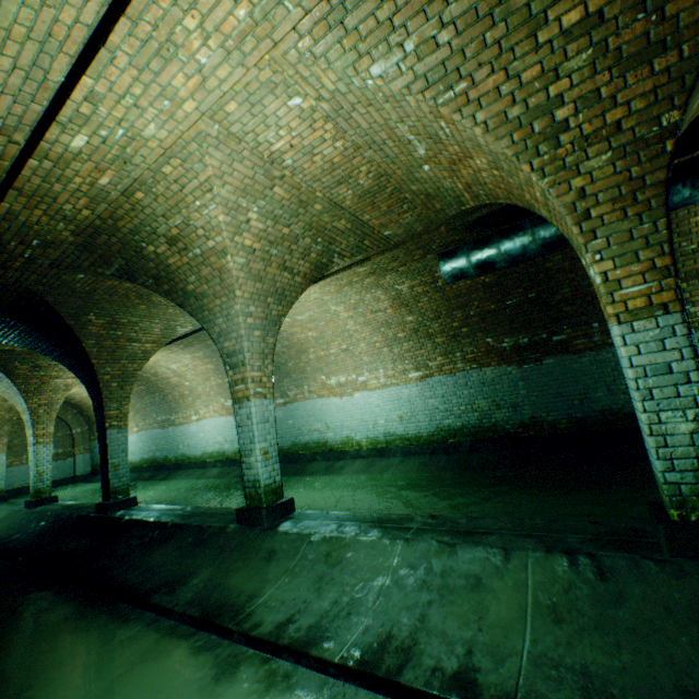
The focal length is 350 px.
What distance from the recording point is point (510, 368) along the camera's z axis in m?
7.96

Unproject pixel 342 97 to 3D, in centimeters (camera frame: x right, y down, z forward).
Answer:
(-7, -235, 326)

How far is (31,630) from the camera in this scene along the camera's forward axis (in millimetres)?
4062

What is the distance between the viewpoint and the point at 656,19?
2.37 meters

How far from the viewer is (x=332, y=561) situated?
152 inches

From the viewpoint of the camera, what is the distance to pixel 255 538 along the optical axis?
4.76 metres

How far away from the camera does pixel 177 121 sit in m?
3.19

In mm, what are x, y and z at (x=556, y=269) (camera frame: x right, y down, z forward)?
(4212, -1634, 7113)

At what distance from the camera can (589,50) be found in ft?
8.39

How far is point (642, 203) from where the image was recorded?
110 inches

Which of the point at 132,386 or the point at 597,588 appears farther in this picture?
the point at 132,386

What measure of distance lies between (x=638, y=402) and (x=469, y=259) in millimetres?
3727

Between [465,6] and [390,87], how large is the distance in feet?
2.36

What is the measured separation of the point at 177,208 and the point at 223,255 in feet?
2.51

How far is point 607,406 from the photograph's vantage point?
6961mm

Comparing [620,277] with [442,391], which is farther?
[442,391]

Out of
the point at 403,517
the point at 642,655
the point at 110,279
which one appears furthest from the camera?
the point at 110,279

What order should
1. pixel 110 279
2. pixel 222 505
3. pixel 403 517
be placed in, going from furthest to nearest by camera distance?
pixel 222 505
pixel 110 279
pixel 403 517

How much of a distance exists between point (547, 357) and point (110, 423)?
9.98 metres

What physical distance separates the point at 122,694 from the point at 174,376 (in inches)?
503

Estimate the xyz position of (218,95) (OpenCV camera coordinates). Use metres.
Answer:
(-1.12, -2.18, 3.00)

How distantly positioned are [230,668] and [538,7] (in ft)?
18.3

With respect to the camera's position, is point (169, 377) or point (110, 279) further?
point (169, 377)
